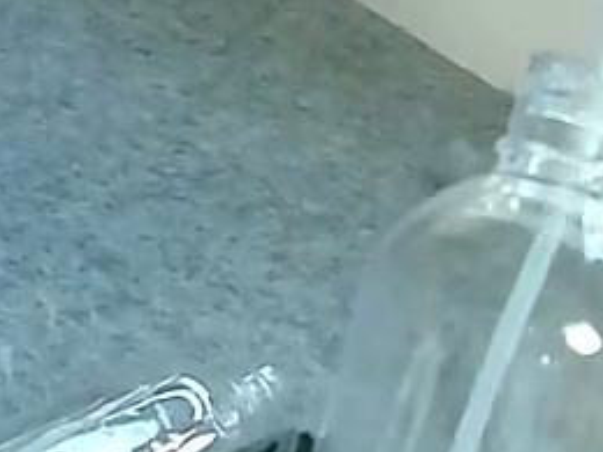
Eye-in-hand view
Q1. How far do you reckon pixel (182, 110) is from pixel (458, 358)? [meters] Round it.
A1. Best guess: 0.30 m.

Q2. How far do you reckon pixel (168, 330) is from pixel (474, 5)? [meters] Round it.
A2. Best guess: 0.27 m.

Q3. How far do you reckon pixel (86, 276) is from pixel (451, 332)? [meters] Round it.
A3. Best guess: 0.21 m.

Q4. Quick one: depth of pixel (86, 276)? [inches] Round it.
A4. Pixel (86, 276) sits about 13 in away.

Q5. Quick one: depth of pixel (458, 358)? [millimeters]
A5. Maybe 125 mm.

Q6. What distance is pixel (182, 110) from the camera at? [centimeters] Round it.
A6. Looks like 41 cm.

